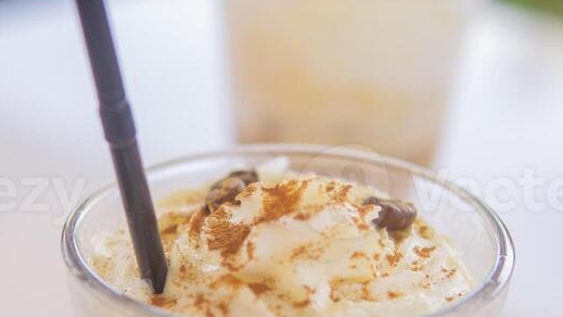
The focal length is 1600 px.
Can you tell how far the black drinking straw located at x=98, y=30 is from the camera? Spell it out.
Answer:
Twenty-eight centimetres.
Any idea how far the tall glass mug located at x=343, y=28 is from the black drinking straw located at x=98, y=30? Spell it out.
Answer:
Twenty-three centimetres.
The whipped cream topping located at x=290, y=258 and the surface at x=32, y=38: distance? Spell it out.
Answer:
Thirty-nine centimetres.
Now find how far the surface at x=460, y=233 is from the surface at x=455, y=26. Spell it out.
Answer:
Twenty-one centimetres.
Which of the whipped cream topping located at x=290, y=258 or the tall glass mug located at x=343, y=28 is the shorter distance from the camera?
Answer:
The whipped cream topping.
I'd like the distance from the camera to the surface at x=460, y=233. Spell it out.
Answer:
Thirty-one centimetres.
